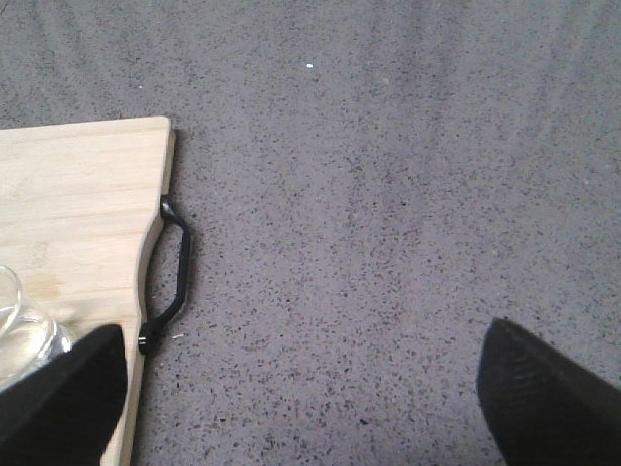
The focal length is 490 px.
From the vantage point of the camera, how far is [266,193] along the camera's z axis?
1.158ft

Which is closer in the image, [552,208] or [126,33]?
[552,208]

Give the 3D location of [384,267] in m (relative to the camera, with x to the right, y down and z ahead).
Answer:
(0.046, 0.022, 0.309)

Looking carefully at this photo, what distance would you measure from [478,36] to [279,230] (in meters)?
0.290

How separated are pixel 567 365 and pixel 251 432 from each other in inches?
7.53

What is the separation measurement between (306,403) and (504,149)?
239 millimetres

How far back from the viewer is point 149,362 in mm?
278

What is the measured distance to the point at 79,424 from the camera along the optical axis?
95 millimetres

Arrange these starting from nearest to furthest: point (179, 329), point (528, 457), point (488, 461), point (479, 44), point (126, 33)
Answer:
point (528, 457)
point (488, 461)
point (179, 329)
point (479, 44)
point (126, 33)

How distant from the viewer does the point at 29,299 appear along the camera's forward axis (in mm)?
288

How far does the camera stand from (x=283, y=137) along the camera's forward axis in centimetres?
39.0

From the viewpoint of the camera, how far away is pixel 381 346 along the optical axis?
0.277 meters

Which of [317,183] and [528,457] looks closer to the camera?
[528,457]

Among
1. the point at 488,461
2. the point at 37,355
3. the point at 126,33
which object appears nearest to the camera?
the point at 488,461

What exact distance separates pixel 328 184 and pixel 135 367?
0.176 m

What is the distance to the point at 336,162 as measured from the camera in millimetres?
370

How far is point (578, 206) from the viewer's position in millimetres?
334

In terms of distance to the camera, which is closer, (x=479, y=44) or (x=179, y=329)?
(x=179, y=329)

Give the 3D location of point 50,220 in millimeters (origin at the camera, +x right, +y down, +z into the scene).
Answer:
(-170, -8, 324)

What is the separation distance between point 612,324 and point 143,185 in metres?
0.303

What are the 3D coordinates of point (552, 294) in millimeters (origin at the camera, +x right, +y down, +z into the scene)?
(143, 36, 293)

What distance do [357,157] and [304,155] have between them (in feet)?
0.131

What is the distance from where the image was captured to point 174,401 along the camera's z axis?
0.263 m
